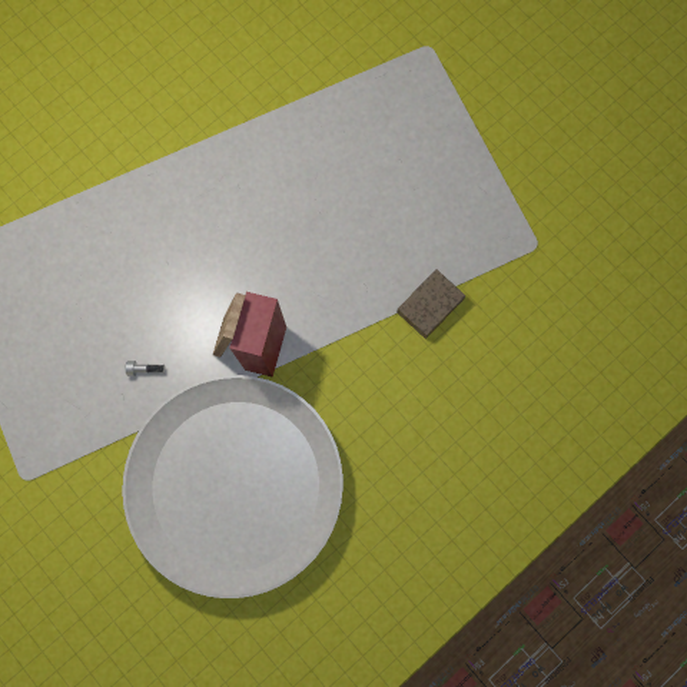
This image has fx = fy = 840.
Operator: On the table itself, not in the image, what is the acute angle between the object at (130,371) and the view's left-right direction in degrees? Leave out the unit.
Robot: 1
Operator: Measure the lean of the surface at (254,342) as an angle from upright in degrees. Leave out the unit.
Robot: 90
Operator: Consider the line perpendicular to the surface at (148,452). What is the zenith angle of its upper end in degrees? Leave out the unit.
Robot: 44
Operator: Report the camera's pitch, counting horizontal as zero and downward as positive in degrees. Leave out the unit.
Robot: 78
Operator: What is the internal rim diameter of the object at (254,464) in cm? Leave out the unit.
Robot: 24
